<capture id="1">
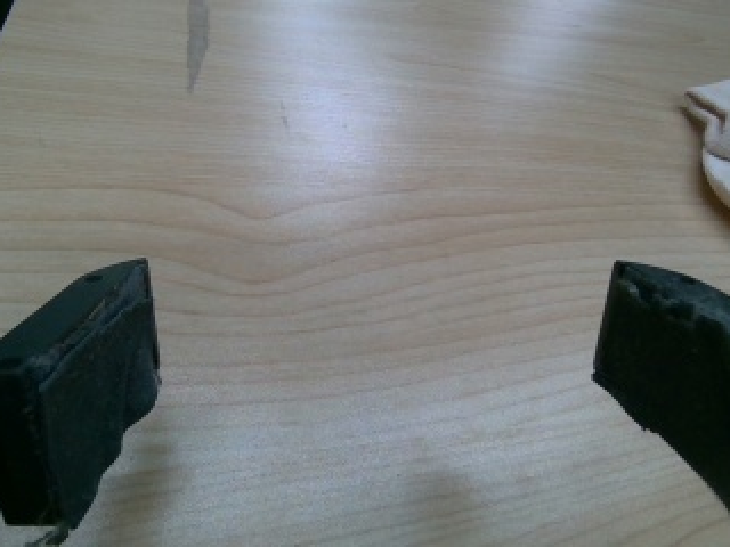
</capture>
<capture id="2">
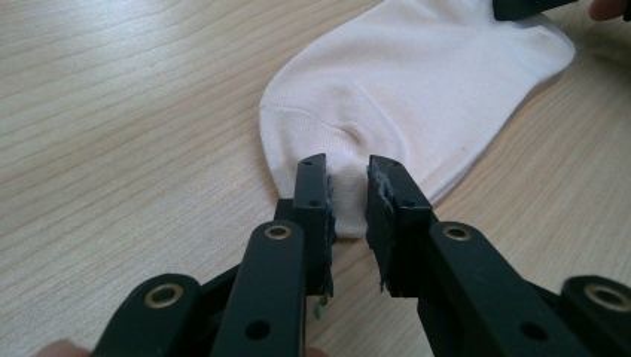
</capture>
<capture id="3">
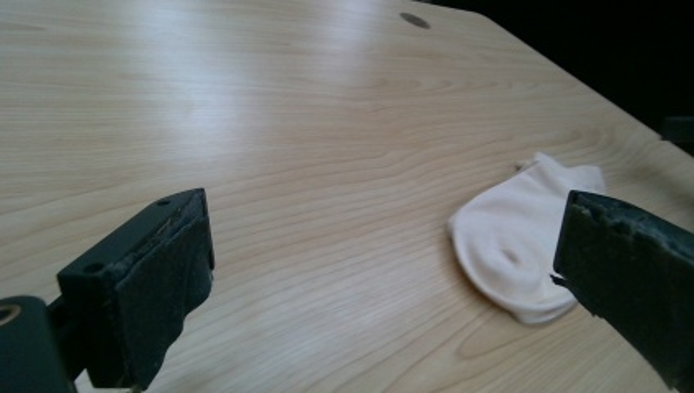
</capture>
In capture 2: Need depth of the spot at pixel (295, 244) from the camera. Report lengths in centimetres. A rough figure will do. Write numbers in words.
seven centimetres

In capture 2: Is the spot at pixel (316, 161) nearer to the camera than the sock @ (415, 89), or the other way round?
the spot at pixel (316, 161)

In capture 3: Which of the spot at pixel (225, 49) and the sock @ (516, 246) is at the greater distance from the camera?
the spot at pixel (225, 49)

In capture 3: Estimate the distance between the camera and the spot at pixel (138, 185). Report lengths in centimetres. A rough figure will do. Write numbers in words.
seventeen centimetres

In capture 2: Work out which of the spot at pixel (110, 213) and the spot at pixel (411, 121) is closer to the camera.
the spot at pixel (110, 213)

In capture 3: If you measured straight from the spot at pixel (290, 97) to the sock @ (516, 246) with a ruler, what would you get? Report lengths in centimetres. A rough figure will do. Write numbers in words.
eighteen centimetres

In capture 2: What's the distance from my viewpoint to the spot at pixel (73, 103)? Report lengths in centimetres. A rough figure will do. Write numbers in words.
eleven centimetres

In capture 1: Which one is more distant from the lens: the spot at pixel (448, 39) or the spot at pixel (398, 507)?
the spot at pixel (448, 39)

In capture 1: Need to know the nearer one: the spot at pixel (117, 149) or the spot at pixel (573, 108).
the spot at pixel (117, 149)

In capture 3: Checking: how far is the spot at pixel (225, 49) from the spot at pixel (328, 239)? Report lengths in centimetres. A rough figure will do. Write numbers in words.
nineteen centimetres

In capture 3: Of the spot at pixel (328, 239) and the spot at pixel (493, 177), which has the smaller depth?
the spot at pixel (328, 239)

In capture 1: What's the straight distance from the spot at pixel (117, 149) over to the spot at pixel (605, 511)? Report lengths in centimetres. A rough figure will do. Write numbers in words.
seventeen centimetres

